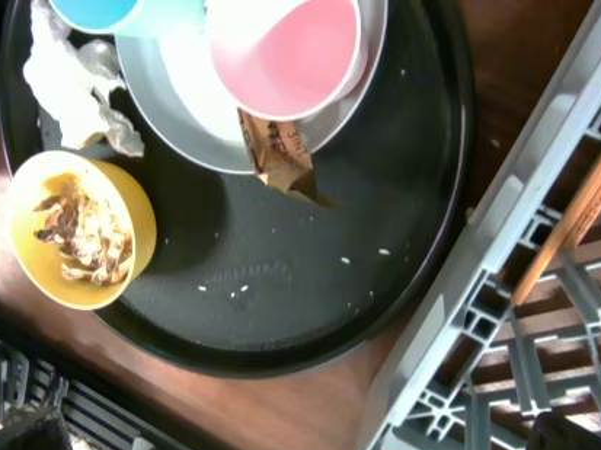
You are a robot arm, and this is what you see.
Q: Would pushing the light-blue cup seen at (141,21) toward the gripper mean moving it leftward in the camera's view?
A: no
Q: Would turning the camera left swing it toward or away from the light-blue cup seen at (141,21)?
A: toward
